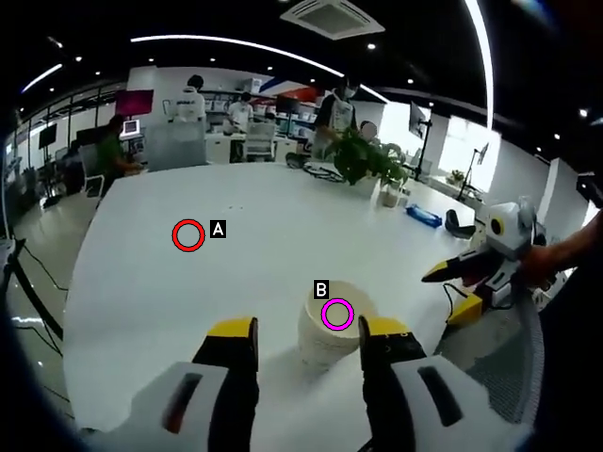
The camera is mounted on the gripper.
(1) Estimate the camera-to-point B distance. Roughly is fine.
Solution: Approx. 20 cm
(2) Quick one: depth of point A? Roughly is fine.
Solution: Approx. 41 cm
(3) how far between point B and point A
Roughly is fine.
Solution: Approx. 39 cm
